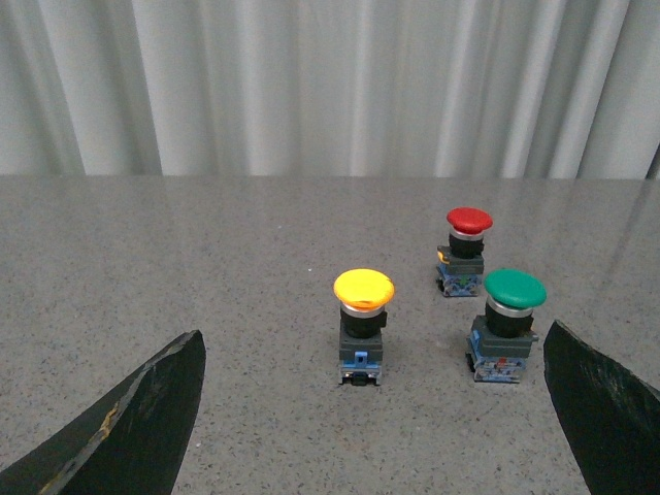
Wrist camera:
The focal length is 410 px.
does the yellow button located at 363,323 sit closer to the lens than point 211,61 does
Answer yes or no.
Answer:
yes
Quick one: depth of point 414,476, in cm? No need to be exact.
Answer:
The depth is 23 cm.
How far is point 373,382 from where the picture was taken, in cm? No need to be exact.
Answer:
Point 373,382 sits about 29 cm away.
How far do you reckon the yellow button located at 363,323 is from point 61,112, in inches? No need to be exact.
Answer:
Around 25 in.
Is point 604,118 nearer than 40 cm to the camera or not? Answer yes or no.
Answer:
no
